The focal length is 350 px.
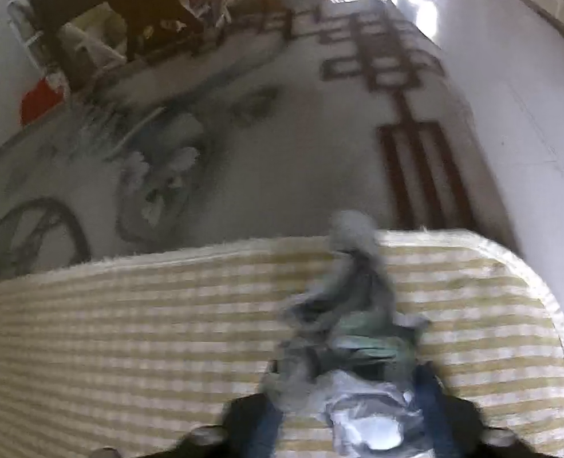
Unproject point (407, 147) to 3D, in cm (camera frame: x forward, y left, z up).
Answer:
(20.5, -7.6, 5.2)

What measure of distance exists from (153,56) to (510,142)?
125.0 centimetres

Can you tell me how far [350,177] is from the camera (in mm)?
203

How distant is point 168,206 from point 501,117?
1.447 m

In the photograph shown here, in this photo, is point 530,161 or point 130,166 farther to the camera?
point 530,161

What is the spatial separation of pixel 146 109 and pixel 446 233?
31.3 centimetres

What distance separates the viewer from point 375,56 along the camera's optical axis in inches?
10.93

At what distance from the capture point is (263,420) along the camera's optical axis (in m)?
0.084

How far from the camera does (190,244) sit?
0.685ft

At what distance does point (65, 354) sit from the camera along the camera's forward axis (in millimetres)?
193

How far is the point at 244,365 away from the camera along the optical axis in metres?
0.156

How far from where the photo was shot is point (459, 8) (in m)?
1.924

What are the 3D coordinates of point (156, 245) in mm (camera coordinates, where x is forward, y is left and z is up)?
(218, 82, -8)

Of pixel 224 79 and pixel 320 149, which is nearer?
pixel 320 149

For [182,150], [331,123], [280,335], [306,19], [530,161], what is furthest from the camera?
[530,161]

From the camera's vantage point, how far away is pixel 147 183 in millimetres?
259

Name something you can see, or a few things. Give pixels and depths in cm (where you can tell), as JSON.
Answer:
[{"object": "patterned rug", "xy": [292, 127], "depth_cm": 24.4}, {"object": "striped cloth", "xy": [64, 355], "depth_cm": 19.3}, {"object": "crumpled silver-grey foil wrapper", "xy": [350, 346]}]

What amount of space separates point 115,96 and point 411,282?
419mm
